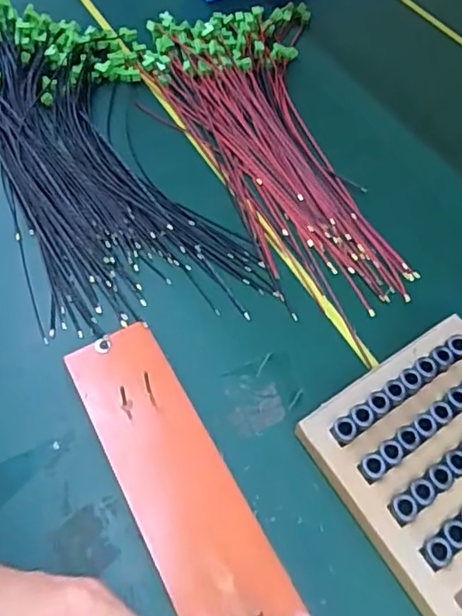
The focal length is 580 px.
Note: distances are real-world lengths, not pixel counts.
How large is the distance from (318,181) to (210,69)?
0.660ft

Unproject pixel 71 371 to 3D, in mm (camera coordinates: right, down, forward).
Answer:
(-126, 46, 482)

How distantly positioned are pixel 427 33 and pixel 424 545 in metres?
0.677

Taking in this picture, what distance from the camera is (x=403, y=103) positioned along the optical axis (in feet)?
2.663

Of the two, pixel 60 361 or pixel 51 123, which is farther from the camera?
pixel 51 123

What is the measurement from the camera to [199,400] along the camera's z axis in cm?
48.9

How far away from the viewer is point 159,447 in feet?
1.523

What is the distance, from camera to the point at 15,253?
0.538 meters

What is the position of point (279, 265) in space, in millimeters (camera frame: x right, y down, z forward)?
(46, -44, 555)

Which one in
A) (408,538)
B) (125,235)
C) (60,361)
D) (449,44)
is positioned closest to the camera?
(408,538)

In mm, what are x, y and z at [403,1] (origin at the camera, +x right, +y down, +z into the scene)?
(251, -446, 781)

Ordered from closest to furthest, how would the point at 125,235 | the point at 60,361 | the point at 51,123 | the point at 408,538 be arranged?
the point at 408,538 → the point at 60,361 → the point at 125,235 → the point at 51,123

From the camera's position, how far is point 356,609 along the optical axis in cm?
42.4

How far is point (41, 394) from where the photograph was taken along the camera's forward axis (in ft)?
1.585

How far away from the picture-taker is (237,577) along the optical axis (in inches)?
16.43

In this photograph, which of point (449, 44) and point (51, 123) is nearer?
point (51, 123)

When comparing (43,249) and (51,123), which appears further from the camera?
(51,123)

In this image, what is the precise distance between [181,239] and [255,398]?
16.4 centimetres

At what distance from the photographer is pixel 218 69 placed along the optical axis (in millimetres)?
661

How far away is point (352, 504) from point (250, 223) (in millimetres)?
267

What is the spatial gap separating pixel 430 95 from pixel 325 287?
1.411 ft

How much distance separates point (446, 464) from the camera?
442 mm

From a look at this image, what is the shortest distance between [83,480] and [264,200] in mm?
306
